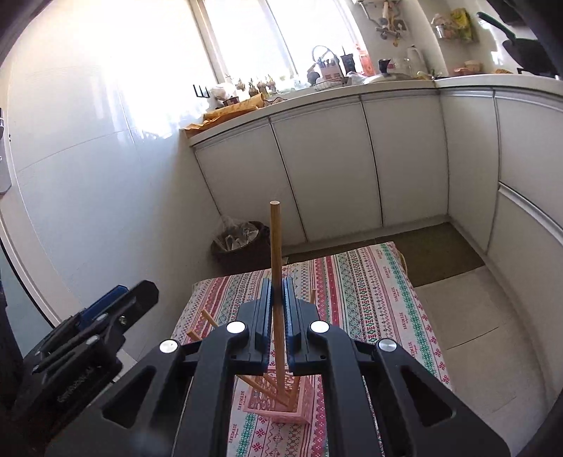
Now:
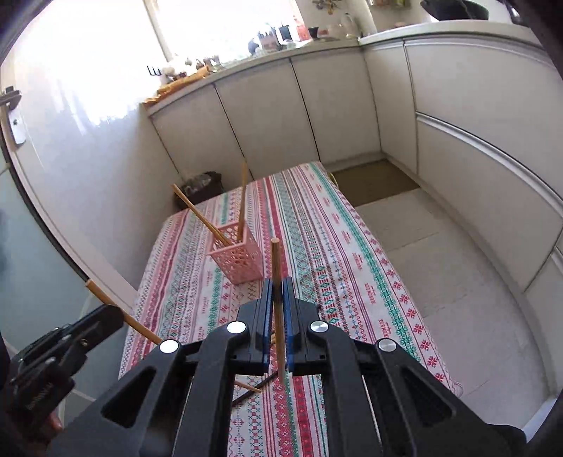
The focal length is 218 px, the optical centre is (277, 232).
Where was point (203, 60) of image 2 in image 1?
[257, 86]
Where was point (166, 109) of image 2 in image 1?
[212, 141]
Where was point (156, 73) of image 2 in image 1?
[203, 94]
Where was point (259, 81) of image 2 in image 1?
[322, 121]
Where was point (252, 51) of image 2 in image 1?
[312, 81]
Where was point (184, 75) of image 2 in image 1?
[235, 100]
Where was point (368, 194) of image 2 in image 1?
[428, 269]
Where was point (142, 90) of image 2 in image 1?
[185, 113]
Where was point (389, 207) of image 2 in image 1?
[452, 290]
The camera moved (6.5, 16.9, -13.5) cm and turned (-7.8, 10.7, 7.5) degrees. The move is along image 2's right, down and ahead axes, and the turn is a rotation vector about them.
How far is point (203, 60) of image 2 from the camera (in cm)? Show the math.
In image 1: (257, 86)
Lens distortion: too large to triangulate
Depth ~ 117.8 cm
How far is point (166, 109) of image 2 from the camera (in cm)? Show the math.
In image 1: (212, 141)
Lens distortion: too large to triangulate
Depth ~ 91.5 cm
